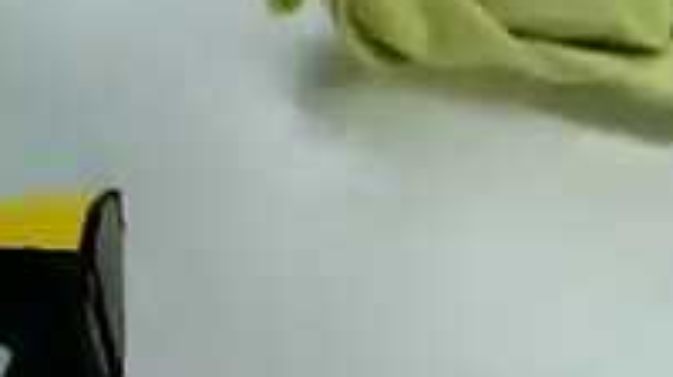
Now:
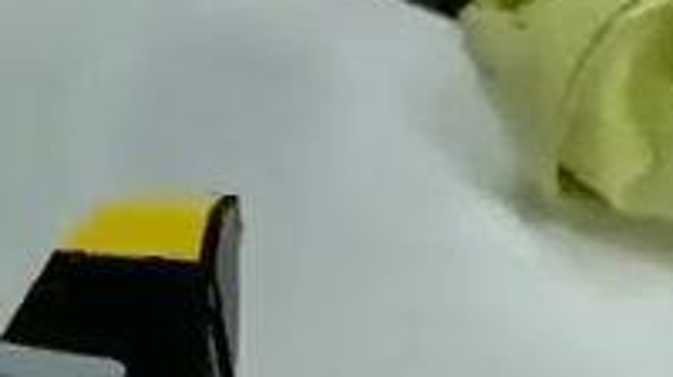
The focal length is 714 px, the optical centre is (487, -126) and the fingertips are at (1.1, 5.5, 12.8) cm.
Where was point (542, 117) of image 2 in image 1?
out of view
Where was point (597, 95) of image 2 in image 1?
out of view
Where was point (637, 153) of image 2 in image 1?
[421, 20]
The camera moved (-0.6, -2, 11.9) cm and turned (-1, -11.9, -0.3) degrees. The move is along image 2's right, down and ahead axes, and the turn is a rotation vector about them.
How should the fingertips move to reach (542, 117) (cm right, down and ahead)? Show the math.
In image 1: out of view, so can't triangulate
Estimated depth ≈ 21.3 cm
Right of the camera ≈ 1.7 cm
Down from the camera ≈ 7.6 cm
From the fingertips = (right, down, depth) − fingertips = (1.7, 7.6, 21.3) − (1.1, 5.5, 12.8) = (0.6, 2.1, 8.5) cm
Would closing now pinch that exact spot? no
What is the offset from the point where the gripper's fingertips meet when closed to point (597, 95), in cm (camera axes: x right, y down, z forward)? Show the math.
In image 1: out of view, so can't triangulate
Estimated depth ≈ 19.5 cm
Right of the camera ≈ 3.1 cm
Down from the camera ≈ 6.3 cm
From the fingertips = (right, down, depth) − fingertips = (3.1, 6.3, 19.5) − (1.1, 5.5, 12.8) = (2.0, 0.8, 6.7) cm
Would closing now pinch that exact spot? no
